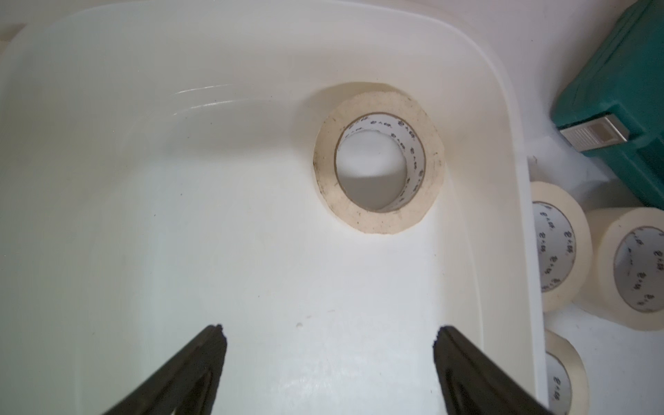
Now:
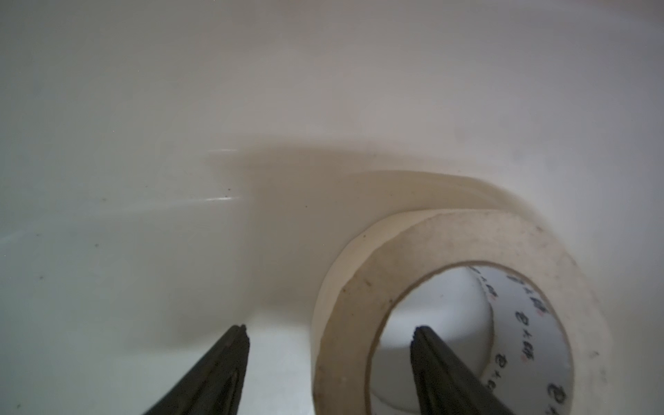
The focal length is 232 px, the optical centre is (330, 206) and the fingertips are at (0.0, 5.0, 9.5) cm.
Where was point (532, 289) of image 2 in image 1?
[407, 126]
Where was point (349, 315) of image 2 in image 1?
[327, 132]
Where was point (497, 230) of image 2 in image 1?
[390, 99]
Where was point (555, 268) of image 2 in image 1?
[417, 116]
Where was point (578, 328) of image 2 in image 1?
[427, 142]
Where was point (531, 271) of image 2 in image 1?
[405, 117]
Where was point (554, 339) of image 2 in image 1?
[419, 149]
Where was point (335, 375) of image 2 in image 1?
[321, 155]
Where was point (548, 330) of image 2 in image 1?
[417, 147]
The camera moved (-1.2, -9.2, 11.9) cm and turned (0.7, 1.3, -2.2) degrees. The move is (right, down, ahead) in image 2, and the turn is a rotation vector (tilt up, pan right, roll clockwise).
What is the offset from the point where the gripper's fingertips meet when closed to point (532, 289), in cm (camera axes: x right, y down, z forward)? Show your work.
Same point in image 1: (407, 126)
Lens distortion: small, but non-square pixels can throw off triangulation
Depth by eye ≈ 9.0 cm
Right of the camera ≈ 7.8 cm
Down from the camera ≈ 3.0 cm
From the fingertips = (right, down, depth) − fingertips = (7.8, 3.0, 9.0) − (0.0, 5.0, 9.5) = (7.8, -2.0, -0.5) cm
If I closed now, would that point be between the fingertips? no
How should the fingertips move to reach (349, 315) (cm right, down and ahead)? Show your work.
Same point in image 1: (327, 132)
Lens distortion: small, but non-square pixels can throw off triangulation
Depth by eye ≈ 8.0 cm
Right of the camera ≈ 0.6 cm
Down from the camera ≈ 3.5 cm
From the fingertips = (right, down, depth) − fingertips = (0.6, 3.5, 8.0) − (0.0, 5.0, 9.5) = (0.6, -1.5, -1.5) cm
If I closed now, would that point be between the fingertips? no
